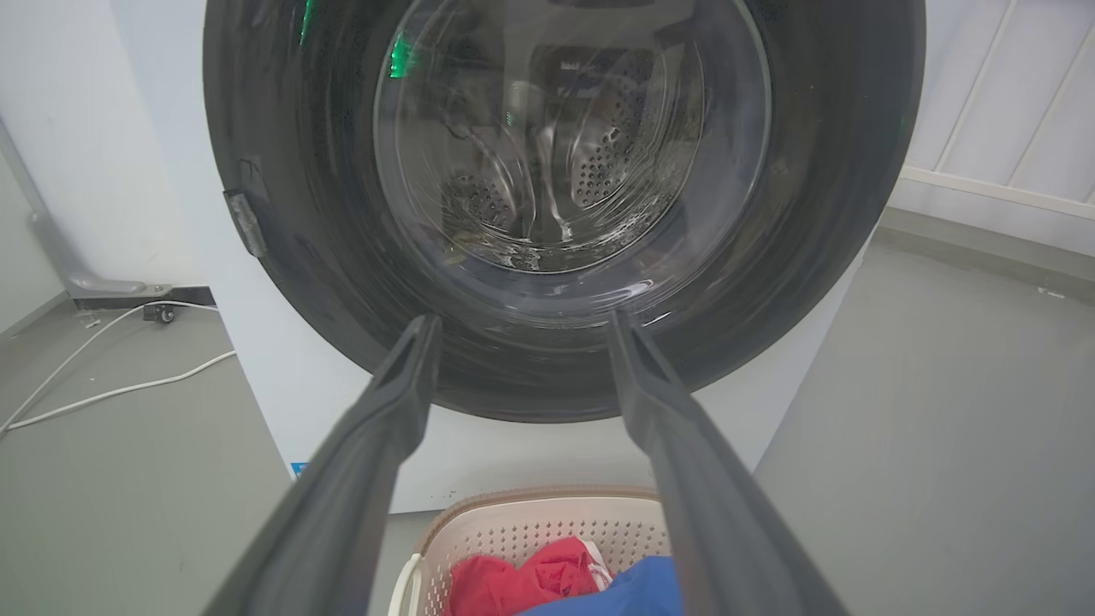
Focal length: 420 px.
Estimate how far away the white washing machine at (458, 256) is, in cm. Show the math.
Real size ≈ 54.0 cm
Edges: (197, 256), (861, 256)
Size in the image = 861 − 197 = 664 px
Distance from the camera = focal length × real size / size in the image = 420 × 54.0 / 664 = 34.2 cm
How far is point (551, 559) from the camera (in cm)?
44.3
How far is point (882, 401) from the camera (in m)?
0.775
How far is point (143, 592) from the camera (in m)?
0.468
